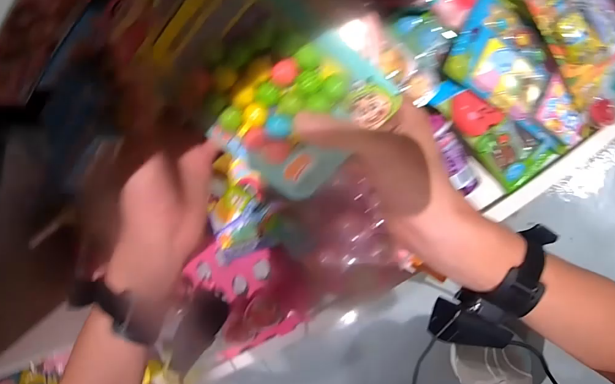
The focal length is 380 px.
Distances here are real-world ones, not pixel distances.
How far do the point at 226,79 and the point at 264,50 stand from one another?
0.104 feet

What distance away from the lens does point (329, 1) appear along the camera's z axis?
0.239m

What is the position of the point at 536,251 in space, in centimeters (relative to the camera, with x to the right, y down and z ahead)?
(15.6, 4.1, 22.2)

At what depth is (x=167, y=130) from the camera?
27.6cm

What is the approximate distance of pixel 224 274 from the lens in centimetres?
49.3

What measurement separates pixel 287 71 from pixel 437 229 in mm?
137

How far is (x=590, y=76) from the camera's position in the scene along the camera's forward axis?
283 mm

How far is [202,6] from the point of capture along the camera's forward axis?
224 mm

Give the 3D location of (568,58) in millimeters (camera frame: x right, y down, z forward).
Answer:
(241, -128, 276)

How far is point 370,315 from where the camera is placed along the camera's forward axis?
530 mm

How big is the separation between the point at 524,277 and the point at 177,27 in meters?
0.290

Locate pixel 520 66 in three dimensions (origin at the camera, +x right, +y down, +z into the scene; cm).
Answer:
(20.3, -12.4, 30.9)

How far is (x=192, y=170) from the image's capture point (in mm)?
274

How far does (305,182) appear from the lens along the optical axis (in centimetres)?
28.4

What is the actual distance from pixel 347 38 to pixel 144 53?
0.144 metres

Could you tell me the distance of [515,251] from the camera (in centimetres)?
21.9

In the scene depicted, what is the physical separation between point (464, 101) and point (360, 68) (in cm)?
14.5
